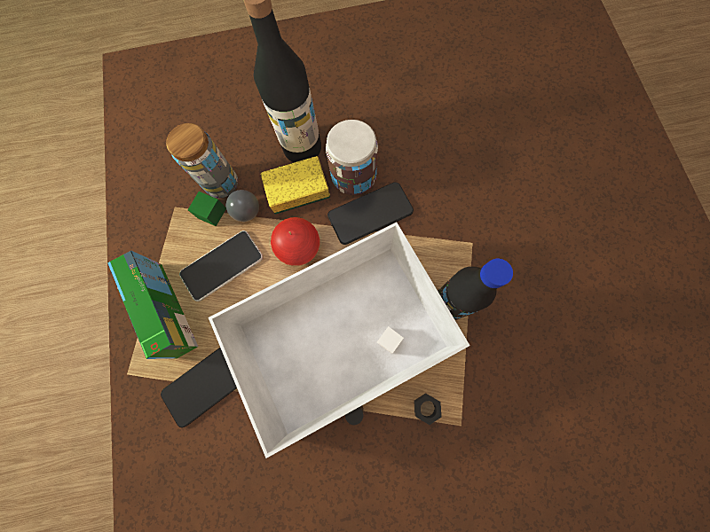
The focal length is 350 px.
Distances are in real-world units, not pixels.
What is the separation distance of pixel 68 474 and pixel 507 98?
1.696 metres

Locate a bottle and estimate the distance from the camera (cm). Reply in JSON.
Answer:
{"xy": [475, 287], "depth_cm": 42.6}

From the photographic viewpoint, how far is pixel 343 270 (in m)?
0.610

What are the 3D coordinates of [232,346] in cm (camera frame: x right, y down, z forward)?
(-17.9, 11.7, 51.6)

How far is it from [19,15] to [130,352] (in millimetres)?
2117

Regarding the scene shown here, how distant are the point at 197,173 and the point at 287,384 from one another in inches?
14.75

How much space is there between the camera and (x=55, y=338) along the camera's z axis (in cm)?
129.7

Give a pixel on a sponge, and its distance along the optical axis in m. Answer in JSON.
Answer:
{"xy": [295, 185], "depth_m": 0.631}

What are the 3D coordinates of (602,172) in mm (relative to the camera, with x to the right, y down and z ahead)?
(460, -174, 659)

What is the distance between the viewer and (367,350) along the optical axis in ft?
1.932

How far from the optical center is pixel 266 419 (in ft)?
1.651

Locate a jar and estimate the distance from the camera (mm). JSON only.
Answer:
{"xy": [201, 160], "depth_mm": 552}

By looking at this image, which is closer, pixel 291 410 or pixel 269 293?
pixel 269 293

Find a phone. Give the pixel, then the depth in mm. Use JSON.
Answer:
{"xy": [199, 389], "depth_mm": 577}

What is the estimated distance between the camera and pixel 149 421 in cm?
57.6

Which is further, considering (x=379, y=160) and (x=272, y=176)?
(x=379, y=160)

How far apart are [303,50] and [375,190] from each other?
363 mm

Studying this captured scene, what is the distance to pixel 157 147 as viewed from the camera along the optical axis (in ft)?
2.307

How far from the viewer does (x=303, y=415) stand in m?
0.567

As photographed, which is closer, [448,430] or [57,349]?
[448,430]

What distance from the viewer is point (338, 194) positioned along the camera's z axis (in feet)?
2.182
